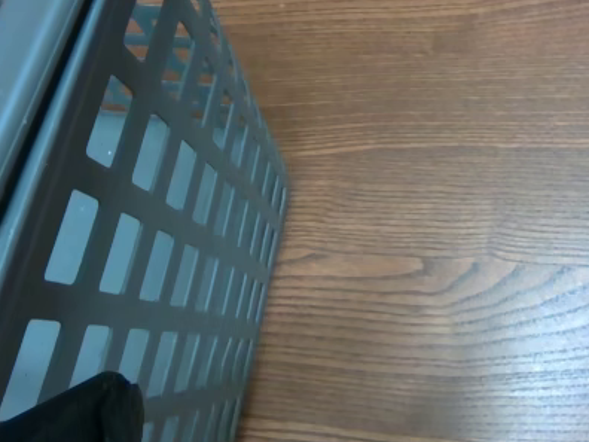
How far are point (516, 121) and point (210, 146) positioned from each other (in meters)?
0.250

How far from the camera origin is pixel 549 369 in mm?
299

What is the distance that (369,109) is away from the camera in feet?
1.279

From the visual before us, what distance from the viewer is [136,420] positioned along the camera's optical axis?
0.106m

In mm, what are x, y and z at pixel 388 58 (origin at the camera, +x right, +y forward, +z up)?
(79, 397, 135)

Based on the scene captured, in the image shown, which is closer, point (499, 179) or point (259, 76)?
point (499, 179)

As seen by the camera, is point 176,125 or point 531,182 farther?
point 531,182

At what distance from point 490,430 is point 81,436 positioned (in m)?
0.289

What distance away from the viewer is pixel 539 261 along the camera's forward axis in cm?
31.9

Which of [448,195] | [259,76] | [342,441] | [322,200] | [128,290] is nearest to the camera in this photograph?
[128,290]

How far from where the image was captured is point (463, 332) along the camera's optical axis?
32.1 centimetres

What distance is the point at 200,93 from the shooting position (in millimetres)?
217

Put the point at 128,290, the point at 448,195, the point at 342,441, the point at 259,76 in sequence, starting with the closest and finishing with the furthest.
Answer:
1. the point at 128,290
2. the point at 342,441
3. the point at 448,195
4. the point at 259,76

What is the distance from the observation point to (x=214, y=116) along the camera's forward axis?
0.216 meters

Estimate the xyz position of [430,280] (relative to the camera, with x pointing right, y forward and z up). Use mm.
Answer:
(98, 338, -43)

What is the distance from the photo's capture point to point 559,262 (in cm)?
31.4

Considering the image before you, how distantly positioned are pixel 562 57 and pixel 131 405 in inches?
15.18

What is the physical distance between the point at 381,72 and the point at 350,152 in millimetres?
75

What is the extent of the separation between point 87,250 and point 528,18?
376 millimetres

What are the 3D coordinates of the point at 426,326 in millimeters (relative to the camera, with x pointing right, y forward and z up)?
(93, 330, -74)

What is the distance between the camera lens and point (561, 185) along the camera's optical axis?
0.328m

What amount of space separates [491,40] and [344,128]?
139 mm
